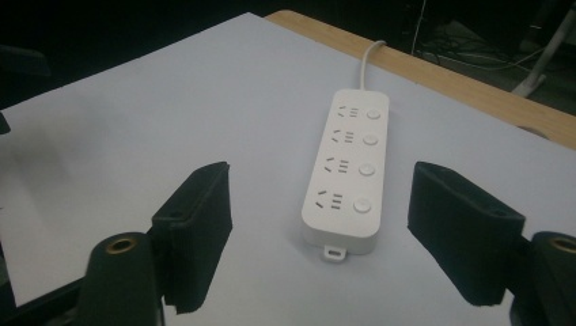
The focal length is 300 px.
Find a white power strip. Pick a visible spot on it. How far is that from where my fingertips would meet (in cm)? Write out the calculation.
Where the fingertips would meet: at (310, 180), depth: about 11.2 cm
White power strip: at (349, 174), depth: about 28.1 cm
Ahead = object depth - fingertip depth = 28.1 - 11.2 = 16.9 cm
Right of the fingertips: about 5.0 cm
Down from the fingertips: about 0.5 cm
Total distance = sqrt(ahead^2 + right^2 + down^2) = sqrt(16.9^2 + 5.0^2 + 0.5^2) = 17.6 cm
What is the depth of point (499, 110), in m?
0.403
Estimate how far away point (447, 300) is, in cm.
23.2
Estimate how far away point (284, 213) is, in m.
0.293
